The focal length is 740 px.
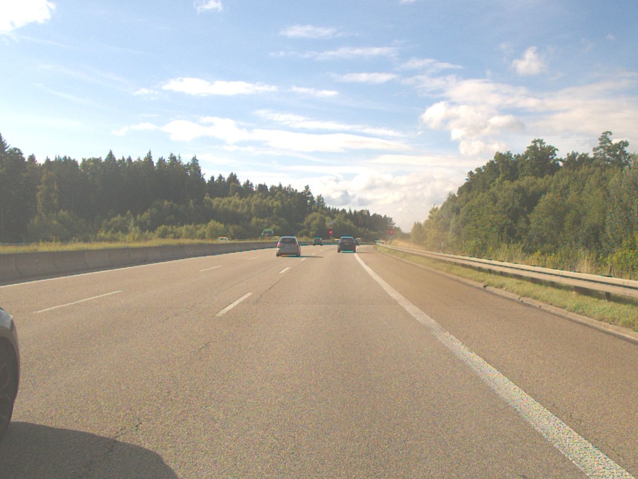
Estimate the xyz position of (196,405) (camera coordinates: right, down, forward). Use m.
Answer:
(-1.12, 1.44, 6.80)

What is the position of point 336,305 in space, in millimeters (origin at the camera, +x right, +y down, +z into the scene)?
(398, 1418, 16835)

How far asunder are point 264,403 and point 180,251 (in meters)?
45.8

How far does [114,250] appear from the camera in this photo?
36908 millimetres

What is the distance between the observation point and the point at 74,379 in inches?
317

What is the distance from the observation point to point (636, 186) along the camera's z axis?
211 feet

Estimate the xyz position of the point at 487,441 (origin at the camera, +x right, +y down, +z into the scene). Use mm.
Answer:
(1306, 1489, 5729)

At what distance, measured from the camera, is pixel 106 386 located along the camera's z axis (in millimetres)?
7766

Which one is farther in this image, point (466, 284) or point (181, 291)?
point (466, 284)

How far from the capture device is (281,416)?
6.43m

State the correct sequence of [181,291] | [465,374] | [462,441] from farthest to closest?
[181,291] > [465,374] > [462,441]

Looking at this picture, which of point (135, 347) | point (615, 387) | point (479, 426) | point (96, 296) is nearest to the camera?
point (479, 426)

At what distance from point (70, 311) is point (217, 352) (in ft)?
20.5

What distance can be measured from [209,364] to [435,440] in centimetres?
384

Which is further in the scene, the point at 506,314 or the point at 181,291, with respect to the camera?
the point at 181,291

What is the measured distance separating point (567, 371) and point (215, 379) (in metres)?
4.10

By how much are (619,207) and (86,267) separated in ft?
166

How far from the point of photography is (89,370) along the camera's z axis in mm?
8542

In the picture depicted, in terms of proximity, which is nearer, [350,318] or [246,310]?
[350,318]

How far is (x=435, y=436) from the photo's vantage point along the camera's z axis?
5770mm

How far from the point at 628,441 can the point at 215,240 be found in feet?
226

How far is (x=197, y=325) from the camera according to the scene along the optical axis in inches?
509

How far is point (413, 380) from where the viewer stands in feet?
26.8
